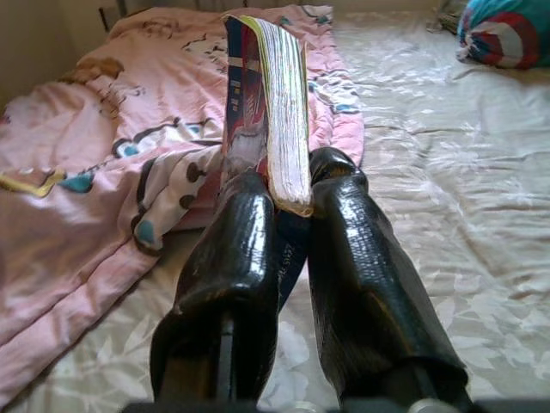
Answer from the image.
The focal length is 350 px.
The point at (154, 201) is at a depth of 36.5 cm.
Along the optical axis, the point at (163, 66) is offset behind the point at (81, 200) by 43.7 cm.
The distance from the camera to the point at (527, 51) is 73.5 cm.
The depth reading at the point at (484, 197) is 45.5 cm.
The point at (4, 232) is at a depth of 32.8 cm.
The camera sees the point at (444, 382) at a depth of 6.7 cm.
